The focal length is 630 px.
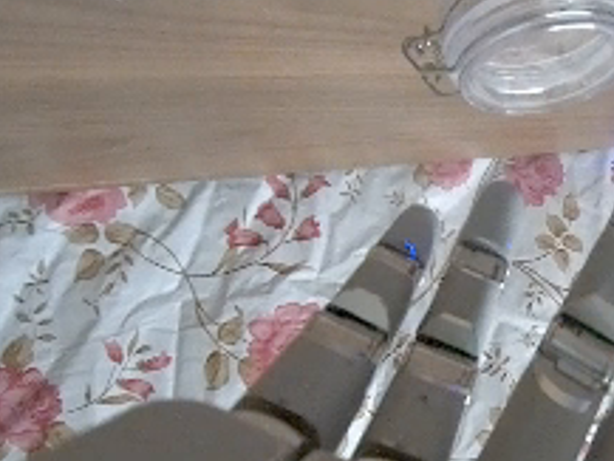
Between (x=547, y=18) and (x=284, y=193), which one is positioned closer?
(x=547, y=18)

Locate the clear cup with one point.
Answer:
(533, 26)

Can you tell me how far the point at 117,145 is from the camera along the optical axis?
50.8 cm

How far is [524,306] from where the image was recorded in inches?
21.75

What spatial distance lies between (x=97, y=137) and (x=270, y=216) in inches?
5.52

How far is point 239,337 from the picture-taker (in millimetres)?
567

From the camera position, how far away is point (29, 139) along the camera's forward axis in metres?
0.49

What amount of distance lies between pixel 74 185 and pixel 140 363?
129 mm

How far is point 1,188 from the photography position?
56.7cm

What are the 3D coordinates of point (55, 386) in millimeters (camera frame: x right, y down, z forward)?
(-177, 113, 566)

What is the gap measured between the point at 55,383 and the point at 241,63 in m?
0.29

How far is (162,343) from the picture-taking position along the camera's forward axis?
22.41 inches

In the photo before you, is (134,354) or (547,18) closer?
(547,18)

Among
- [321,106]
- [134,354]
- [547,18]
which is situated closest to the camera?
[547,18]

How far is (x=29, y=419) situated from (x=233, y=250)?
0.18 meters

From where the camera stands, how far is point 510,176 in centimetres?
59.1

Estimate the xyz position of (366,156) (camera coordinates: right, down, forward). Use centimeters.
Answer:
(5.2, -5.7, 56.4)

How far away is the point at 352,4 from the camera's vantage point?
0.36 metres
